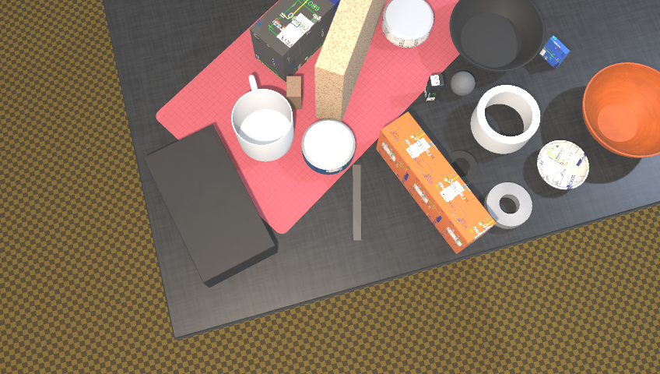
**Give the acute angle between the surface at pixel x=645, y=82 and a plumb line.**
34°.

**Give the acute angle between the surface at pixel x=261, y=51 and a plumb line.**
0°.

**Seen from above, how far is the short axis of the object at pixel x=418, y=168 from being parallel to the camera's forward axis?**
55°.

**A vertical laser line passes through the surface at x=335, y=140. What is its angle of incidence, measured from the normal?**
0°.

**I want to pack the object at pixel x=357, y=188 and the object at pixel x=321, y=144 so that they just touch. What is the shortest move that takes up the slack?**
0.4 cm.

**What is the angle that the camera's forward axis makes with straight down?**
16°.

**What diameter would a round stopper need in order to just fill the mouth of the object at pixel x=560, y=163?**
7.7 cm.

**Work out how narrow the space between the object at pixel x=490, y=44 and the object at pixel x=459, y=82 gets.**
1.4 cm.

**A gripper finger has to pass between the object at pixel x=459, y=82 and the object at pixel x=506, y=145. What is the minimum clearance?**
2.1 cm.

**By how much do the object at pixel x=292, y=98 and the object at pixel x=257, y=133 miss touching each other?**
1.0 cm.

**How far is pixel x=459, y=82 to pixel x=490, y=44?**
10.8 cm.

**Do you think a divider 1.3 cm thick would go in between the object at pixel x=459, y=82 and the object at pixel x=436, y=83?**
Yes.

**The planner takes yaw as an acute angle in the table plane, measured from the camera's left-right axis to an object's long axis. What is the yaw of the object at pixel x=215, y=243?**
62°.

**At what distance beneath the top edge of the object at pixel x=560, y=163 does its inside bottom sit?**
1.9 cm.

